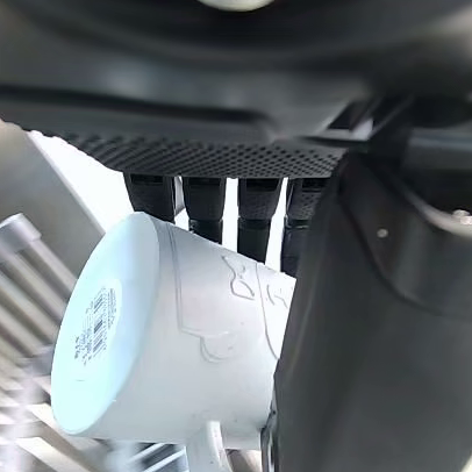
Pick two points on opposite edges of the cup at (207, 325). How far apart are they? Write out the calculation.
Actual size ≈ 5.7 cm
Opposite edges: (156, 442), (239, 254)
Apparent size = √((239 - 156)² + (442 - 254)²) = 206 px
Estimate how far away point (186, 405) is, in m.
0.089
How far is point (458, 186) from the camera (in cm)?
4.7
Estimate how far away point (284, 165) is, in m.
0.078
